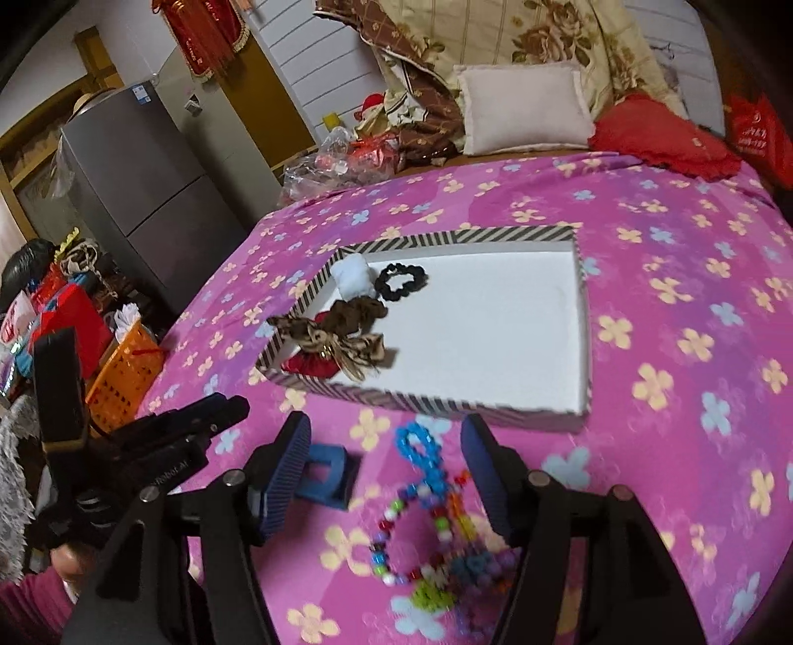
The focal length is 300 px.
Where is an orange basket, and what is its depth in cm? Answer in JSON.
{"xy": [125, 379], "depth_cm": 46.7}
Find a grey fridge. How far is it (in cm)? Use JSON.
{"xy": [141, 191], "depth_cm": 89.8}
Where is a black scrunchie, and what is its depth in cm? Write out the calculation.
Pixel: (395, 269)
Edges: (376, 291), (421, 268)
Span in pixels = √((421 − 376)² + (291 − 268)²) = 51 px
Real span ≈ 6.3 cm
Depth = focal length × real span / span in pixels = 300 × 6.3 / 51 = 37.1 cm
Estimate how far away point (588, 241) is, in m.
0.30
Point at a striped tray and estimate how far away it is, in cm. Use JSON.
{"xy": [409, 249], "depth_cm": 39.6}
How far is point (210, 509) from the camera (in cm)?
6.2
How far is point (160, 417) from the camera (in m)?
0.18
